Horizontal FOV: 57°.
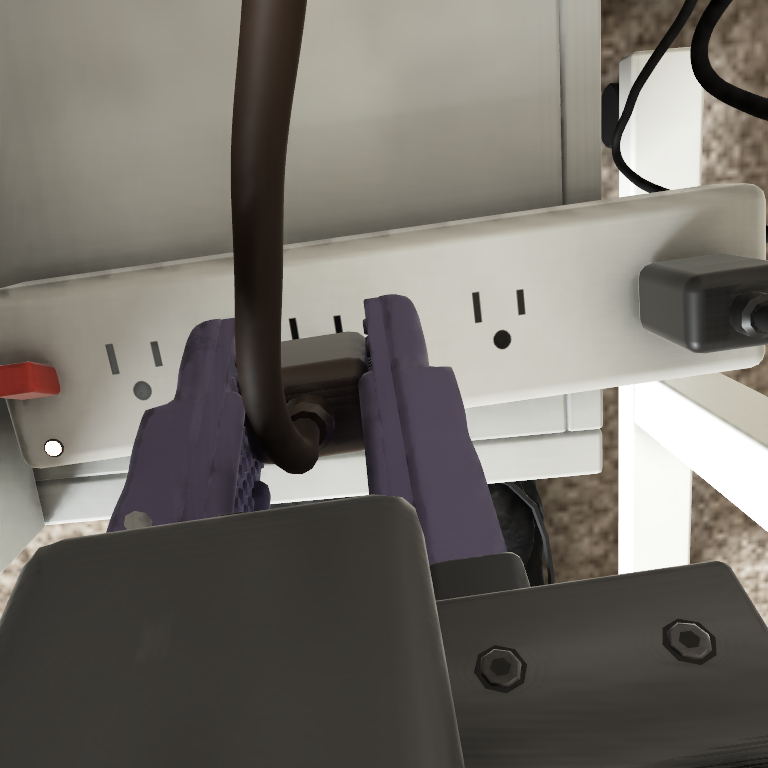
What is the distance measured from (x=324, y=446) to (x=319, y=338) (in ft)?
0.119

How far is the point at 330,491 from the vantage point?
237 mm

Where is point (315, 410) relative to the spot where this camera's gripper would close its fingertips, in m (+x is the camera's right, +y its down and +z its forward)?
(0.004, 0.010, -0.031)

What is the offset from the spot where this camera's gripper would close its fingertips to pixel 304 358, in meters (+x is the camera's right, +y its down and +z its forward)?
(0.000, 0.000, -0.017)

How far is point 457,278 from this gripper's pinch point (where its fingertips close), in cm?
5.5

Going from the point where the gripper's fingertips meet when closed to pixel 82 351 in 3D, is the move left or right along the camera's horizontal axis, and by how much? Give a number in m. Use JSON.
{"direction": "left", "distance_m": 0.066}

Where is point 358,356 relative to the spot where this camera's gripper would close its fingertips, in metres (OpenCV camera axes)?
(0.011, 0.000, -0.020)

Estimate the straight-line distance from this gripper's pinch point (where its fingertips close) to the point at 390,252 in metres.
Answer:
0.047

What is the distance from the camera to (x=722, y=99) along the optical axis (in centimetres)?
22.9

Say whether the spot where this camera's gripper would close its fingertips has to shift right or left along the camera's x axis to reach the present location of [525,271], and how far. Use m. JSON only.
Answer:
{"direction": "right", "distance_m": 0.054}

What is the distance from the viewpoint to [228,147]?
0.681 feet

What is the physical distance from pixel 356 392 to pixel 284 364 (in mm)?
15

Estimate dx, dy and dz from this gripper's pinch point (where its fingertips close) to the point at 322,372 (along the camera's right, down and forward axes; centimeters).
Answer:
(0.4, 0.3, -2.4)

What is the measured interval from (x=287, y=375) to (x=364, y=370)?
0.048ft

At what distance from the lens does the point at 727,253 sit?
193 mm

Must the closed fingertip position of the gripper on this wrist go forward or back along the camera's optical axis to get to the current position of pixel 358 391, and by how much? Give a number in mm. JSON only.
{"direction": "back", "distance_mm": 23}

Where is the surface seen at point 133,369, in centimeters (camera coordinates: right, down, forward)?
(-6.9, -0.4, 19.5)

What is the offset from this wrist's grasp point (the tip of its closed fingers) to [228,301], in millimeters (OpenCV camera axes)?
(-26, -17, 34)

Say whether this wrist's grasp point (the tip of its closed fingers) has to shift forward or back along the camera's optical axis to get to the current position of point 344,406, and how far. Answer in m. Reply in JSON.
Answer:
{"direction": "back", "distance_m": 0.023}

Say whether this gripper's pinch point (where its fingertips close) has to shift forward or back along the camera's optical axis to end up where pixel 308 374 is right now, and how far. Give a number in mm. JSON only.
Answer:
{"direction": "back", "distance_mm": 24}
